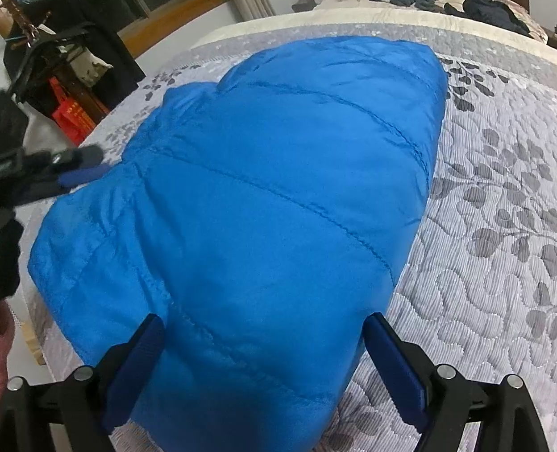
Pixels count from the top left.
From the viewpoint of this shot, is the surface at <270, 321> under 23 centimeters away? Reply YES or NO.
=> YES.
depth of the surface at <125, 370>
=> 6.9 centimeters.
Estimate how far from the lens the surface at <146, 197> is.
=> 14.5 centimeters.
What depth does the camera see the surface at <369, 328> at?
=> 10.6 centimeters.
